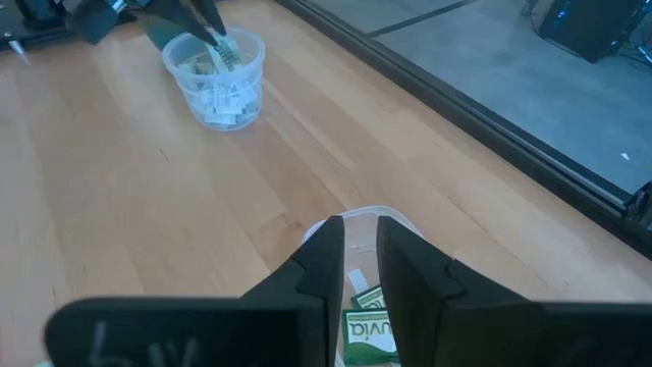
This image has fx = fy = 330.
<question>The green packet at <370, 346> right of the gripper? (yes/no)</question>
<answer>Yes</answer>
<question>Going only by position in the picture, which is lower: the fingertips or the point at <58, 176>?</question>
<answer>The fingertips</answer>
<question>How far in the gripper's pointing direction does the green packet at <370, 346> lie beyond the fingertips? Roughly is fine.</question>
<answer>About 8 cm</answer>
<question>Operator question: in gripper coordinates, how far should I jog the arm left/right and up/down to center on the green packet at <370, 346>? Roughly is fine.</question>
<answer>2 cm to the right, 14 cm down</answer>
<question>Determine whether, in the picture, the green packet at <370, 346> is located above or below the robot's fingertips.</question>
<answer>Below</answer>
